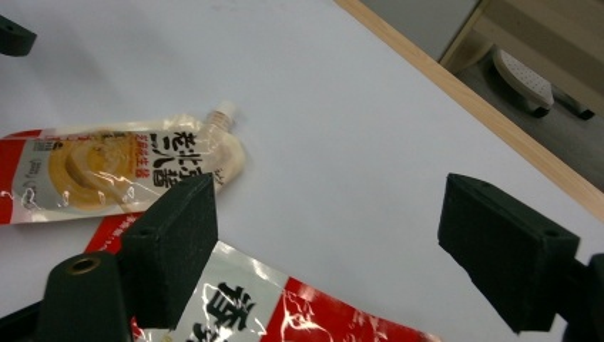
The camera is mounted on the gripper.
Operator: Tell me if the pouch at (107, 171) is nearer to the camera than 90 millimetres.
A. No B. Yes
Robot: A. No
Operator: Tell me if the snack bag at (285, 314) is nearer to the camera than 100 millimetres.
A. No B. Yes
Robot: A. No
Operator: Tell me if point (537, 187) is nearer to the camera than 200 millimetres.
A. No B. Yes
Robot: A. No
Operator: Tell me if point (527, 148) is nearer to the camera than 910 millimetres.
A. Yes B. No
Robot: A. Yes
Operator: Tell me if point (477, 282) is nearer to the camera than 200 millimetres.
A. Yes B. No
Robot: A. Yes
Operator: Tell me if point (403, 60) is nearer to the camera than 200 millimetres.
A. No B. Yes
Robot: A. No
